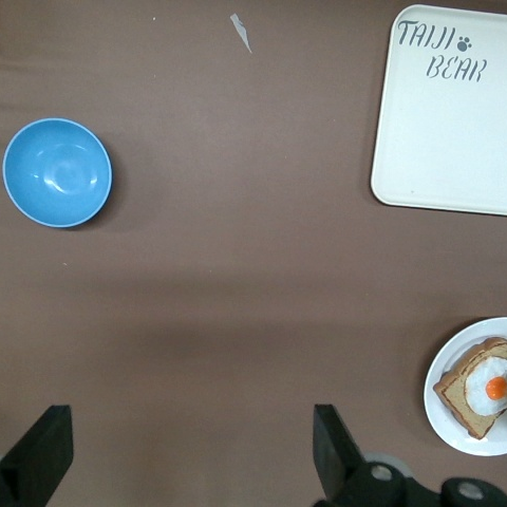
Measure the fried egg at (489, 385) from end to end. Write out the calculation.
Physical span ≈ 9.2 cm
Edges: (477, 413), (502, 358)
Apparent span = sqrt((502 - 477)^2 + (413 - 358)^2) = 60 px
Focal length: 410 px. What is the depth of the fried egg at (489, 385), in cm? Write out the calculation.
Depth = focal length * physical span / apparent span = 410 * 9.2 / 60 = 62.9 cm
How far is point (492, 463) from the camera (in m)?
0.67
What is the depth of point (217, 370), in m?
0.62
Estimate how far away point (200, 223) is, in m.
0.58
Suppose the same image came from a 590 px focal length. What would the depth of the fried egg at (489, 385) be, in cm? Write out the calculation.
Depth = focal length * physical span / apparent span = 590 * 9.2 / 60 = 90.5 cm
